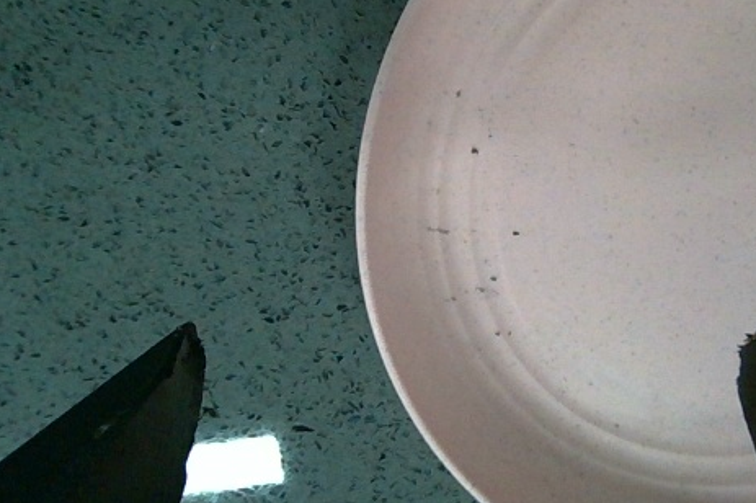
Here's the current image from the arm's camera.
Prompt: Tell me the gap between the fingertips and the cream plate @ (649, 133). Give it in millimeters. Return JSON.
Response: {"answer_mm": 110}

